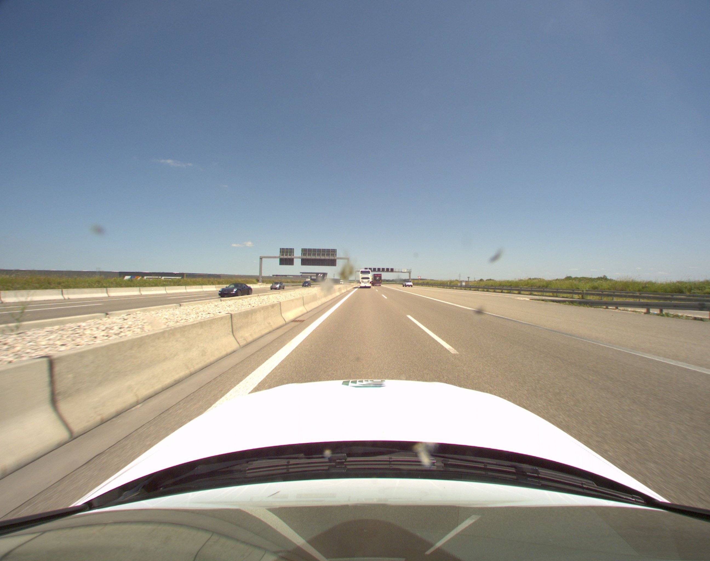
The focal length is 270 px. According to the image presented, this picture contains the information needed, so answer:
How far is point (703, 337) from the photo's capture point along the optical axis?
274 inches

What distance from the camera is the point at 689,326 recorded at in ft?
28.3

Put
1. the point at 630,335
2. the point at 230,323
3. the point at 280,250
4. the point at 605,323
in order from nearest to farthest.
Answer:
the point at 230,323
the point at 630,335
the point at 605,323
the point at 280,250

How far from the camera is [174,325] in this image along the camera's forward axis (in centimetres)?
502

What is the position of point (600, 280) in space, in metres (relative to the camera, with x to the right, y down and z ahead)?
(24.94, 0.11, 27.53)

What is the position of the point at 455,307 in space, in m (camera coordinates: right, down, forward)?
(5.52, 1.63, 15.30)

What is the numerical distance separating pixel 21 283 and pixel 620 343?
118 feet

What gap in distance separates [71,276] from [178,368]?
32495 mm

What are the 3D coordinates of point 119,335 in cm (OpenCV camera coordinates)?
(-366, 86, 404)

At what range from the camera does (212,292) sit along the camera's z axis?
39462 mm

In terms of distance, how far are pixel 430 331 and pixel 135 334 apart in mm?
6835

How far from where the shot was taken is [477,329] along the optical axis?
8.38m

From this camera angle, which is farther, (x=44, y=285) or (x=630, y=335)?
(x=44, y=285)

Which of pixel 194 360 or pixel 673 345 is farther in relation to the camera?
pixel 673 345

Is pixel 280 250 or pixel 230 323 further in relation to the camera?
pixel 280 250

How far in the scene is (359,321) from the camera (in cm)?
1031

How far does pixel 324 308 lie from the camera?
15.7 m

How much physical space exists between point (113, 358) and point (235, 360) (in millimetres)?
2175

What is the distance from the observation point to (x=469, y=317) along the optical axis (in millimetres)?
10991

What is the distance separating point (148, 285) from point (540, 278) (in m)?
52.1

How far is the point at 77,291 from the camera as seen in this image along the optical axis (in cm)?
2197

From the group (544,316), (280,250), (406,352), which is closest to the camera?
(406,352)

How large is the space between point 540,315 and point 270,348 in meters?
11.5
